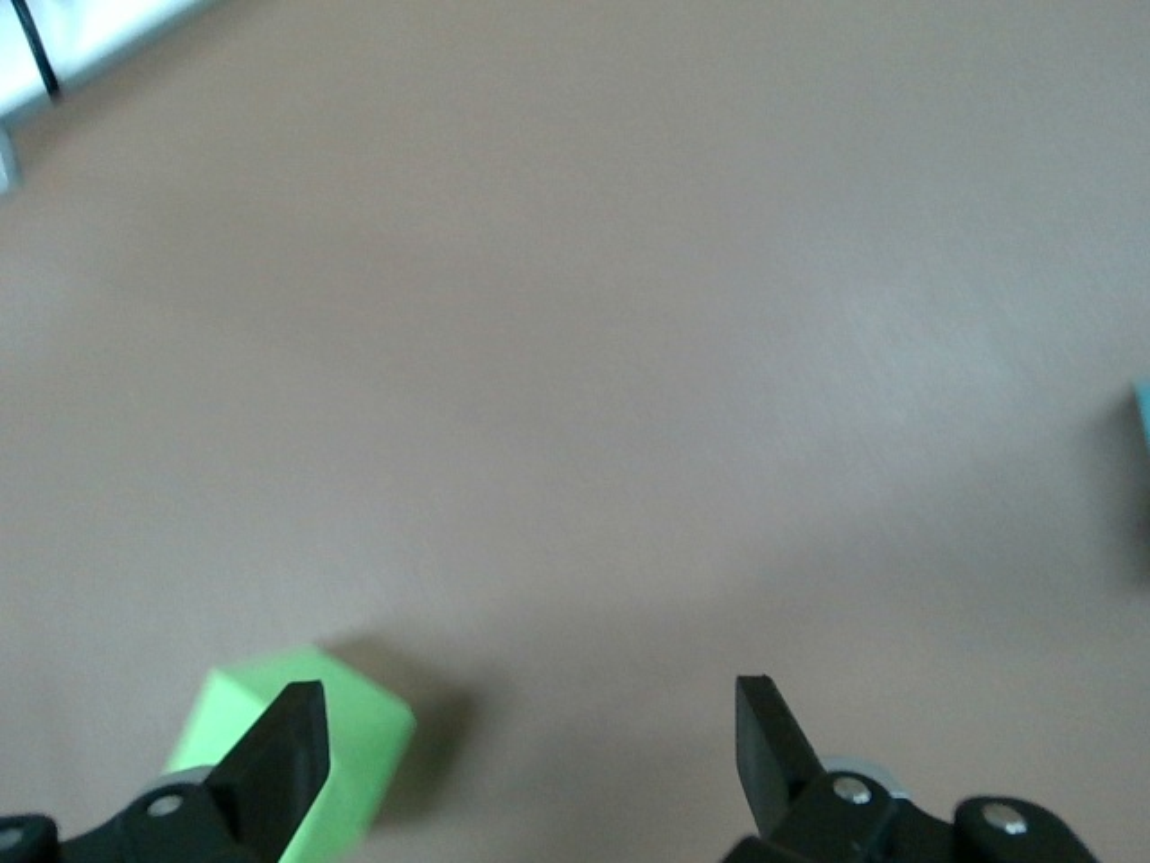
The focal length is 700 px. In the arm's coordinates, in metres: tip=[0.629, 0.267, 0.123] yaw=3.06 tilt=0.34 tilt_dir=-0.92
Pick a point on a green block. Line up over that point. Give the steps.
Green block: at (369, 720)
Spot straight below the gripper: (621, 618)
Offset right in the picture: about -0.100 m
Offset up in the picture: about -0.038 m
Picture right, in the arm's axes = (cos(yaw), sin(yaw)) = (cos(3.06), sin(3.06)) = (-0.997, 0.082)
Picture up, in the arm's axes = (-sin(yaw), cos(yaw)) = (-0.082, -0.997)
Move = offset right * picture right + offset up * picture up = -0.100 * (-0.997, 0.082) + (-0.038) * (-0.082, -0.997) = (0.103, 0.030) m
New position = tip + move = (0.629, 0.267) + (0.103, 0.030) = (0.732, 0.297) m
Length of the move = sqrt(0.103^2 + 0.030^2) = 0.107 m
Lined up before the move (within 0.02 m)? 0.107 >= 0.02, so no
